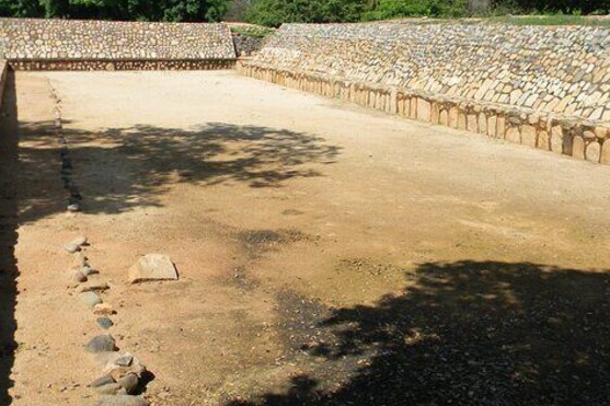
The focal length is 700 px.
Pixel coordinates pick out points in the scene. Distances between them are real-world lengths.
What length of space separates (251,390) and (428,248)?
268 cm

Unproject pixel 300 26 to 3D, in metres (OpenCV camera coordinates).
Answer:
(-0.18, -7.32, 28.64)

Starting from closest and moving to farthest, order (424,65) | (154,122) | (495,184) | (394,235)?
(394,235), (495,184), (154,122), (424,65)

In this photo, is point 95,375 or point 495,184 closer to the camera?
point 95,375

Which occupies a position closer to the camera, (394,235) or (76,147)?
(394,235)

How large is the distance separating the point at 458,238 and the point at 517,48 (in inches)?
376

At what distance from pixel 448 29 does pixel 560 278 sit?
13665mm

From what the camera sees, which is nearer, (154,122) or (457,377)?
(457,377)

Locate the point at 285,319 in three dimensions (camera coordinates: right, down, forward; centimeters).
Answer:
(-12, 71, 431)

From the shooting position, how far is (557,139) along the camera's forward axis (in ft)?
35.4

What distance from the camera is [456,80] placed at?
15.4 meters

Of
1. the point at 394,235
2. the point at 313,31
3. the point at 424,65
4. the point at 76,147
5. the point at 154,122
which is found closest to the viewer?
the point at 394,235

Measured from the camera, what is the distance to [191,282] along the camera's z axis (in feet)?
16.1

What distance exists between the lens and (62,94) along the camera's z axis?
62.4 feet

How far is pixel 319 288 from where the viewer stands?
4834 mm

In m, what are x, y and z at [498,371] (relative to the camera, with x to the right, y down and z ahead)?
(1.01, 0.87, 3.63)

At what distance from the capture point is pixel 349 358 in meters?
3.78

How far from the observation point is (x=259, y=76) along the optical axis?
88.5 ft

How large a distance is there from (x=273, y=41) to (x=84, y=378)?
2758 centimetres

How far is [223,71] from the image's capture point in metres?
31.4

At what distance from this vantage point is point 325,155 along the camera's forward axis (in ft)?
33.6

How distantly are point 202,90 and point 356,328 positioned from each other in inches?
719

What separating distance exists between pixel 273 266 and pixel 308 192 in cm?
263
